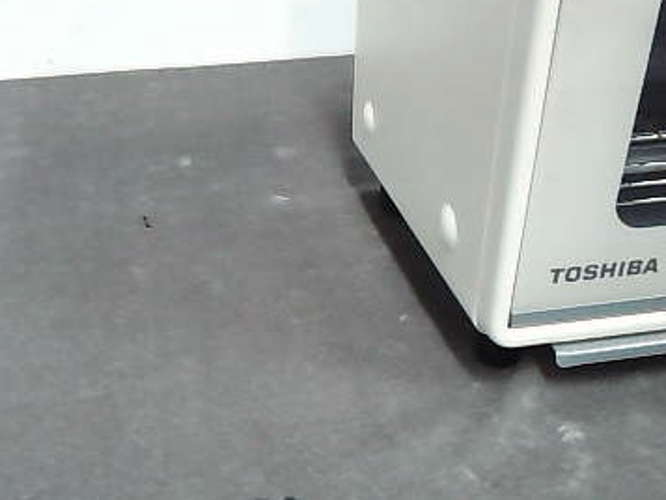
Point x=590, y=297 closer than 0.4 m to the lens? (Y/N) Y
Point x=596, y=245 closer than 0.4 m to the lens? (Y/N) Y
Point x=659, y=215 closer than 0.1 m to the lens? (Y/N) N
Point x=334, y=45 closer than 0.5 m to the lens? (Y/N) N
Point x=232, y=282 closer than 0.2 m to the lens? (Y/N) N
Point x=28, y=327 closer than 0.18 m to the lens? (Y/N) N
